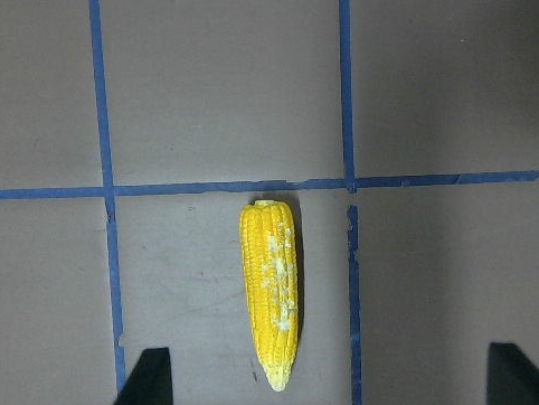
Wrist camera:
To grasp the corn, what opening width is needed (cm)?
4.6 cm
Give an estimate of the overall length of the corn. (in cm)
18.4 cm
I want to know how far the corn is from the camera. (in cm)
47.4 cm
